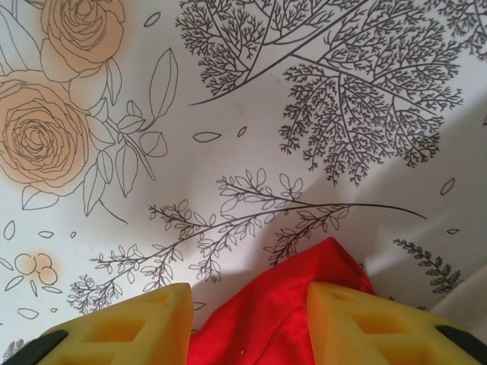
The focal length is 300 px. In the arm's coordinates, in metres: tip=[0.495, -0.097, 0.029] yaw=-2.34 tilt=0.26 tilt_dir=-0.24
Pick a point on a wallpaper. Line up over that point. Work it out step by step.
Wallpaper: pixel (190, 141)
Where the gripper would land: (252, 280)
Offset right in the picture ~ -0.020 m
Offset up in the picture ~ 0.048 m
Picture right, in the arm's axes = (cos(yaw), sin(yaw)) = (cos(-2.34), sin(-2.34)) = (-0.696, -0.718)
Picture up, in the arm's axes = (-sin(yaw), cos(yaw)) = (0.718, -0.696)
Move = offset right * picture right + offset up * picture up = -0.020 * (-0.696, -0.718) + 0.048 * (0.718, -0.696) = (0.048, -0.019) m
Target = tip + move = (0.495, -0.097) + (0.048, -0.019) = (0.543, -0.116) m
Distance to move = sqrt(0.048**2 + (-0.019)**2) = 0.052 m
Lined up to begin with (within 0.02 m)? 0.052 >= 0.02, so no
